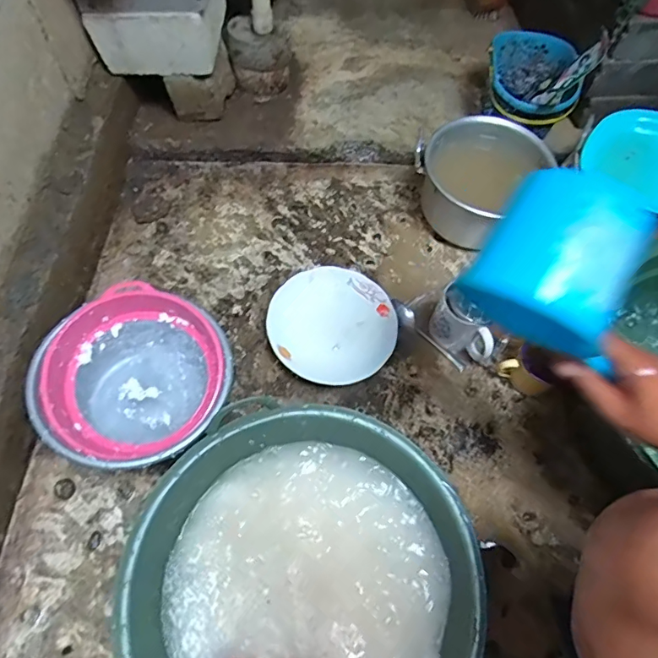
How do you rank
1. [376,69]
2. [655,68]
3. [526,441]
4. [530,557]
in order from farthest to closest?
[376,69], [655,68], [526,441], [530,557]

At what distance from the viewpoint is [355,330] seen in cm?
74.3

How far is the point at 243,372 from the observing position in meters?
0.727

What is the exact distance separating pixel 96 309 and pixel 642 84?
1004 mm

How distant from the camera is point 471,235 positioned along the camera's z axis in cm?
78.9

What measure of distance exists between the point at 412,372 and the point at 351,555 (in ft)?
0.946

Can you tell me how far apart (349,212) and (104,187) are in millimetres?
415

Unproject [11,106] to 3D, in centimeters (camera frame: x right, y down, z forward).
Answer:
(-40.2, -28.2, 61.3)

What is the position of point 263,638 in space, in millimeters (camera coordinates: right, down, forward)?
(-70, 329, 517)

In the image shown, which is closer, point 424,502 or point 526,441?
point 424,502

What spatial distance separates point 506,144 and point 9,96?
0.737 metres

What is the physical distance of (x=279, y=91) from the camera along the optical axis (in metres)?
0.951

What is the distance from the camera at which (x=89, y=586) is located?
0.586 metres

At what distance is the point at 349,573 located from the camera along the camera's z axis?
21.35 inches

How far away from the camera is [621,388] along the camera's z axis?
0.427m

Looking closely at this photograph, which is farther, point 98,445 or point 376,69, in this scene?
point 376,69

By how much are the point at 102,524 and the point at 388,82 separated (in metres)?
0.956

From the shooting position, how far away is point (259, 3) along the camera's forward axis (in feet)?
2.768

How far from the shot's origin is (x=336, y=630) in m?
0.519

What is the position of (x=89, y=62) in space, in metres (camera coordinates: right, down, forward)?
(-0.389, -0.434, 0.788)

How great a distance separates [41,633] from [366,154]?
86.2 centimetres

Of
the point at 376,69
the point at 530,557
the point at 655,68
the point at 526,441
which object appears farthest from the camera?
the point at 376,69

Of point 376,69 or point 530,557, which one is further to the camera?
point 376,69
